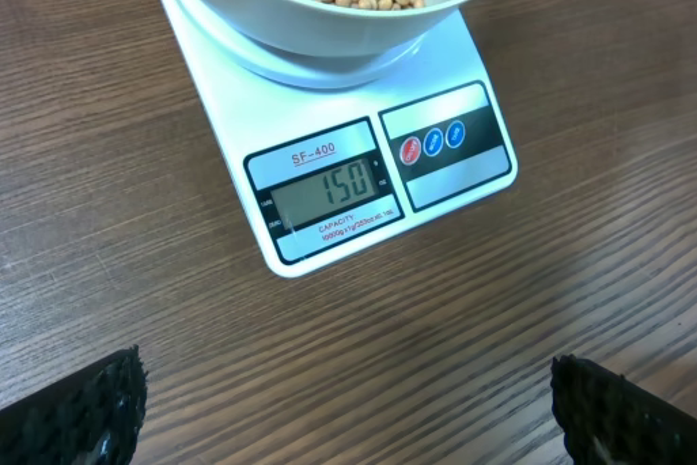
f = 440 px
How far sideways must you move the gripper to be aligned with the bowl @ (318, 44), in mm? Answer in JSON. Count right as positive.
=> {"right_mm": -15}
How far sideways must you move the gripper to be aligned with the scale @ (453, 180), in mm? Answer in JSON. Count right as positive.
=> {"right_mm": 50}
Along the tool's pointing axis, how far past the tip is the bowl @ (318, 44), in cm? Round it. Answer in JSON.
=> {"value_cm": 11}
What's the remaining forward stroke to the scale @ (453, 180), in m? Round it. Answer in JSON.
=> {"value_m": 0.15}
